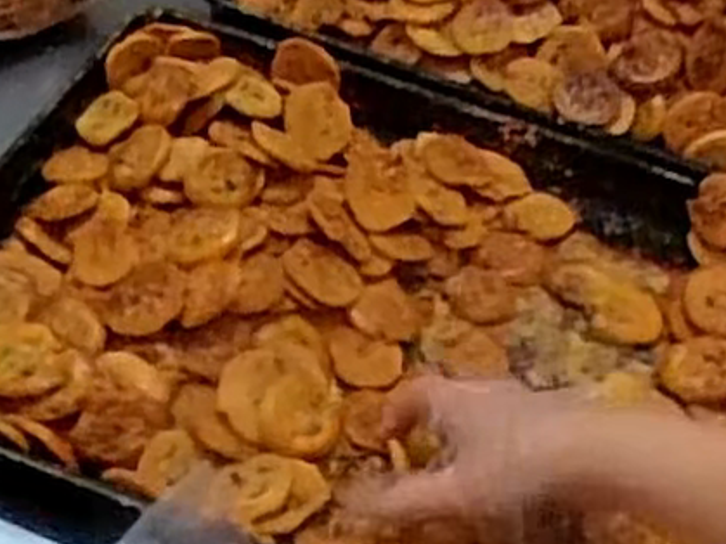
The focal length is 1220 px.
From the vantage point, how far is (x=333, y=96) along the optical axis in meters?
0.879

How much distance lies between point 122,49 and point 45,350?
292 mm

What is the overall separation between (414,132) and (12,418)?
0.386 metres

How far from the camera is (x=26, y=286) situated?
0.746m

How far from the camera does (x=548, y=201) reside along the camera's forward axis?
0.894m

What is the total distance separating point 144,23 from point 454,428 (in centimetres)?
44.8

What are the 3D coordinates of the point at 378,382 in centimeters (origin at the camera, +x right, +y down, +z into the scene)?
(0.9, 6.8, 76.7)

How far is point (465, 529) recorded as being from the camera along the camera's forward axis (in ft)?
2.179

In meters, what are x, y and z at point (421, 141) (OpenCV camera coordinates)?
(0.042, -0.096, 0.894)

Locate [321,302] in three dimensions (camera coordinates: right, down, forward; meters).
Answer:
(-0.027, 0.019, 0.779)

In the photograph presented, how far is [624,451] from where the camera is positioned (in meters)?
0.572

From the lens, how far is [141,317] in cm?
73.1

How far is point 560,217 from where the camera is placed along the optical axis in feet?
2.917

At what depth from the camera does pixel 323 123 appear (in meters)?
0.865

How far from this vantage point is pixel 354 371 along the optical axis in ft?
2.521

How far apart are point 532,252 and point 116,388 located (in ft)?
1.038
